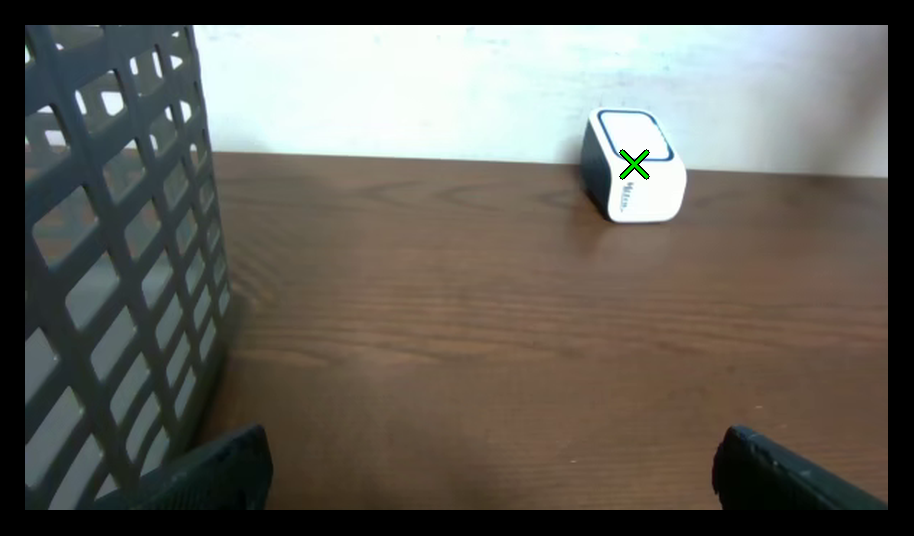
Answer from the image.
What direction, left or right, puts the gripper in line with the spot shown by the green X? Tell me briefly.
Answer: right
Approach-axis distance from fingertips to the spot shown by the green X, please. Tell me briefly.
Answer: Estimated 0.394m.
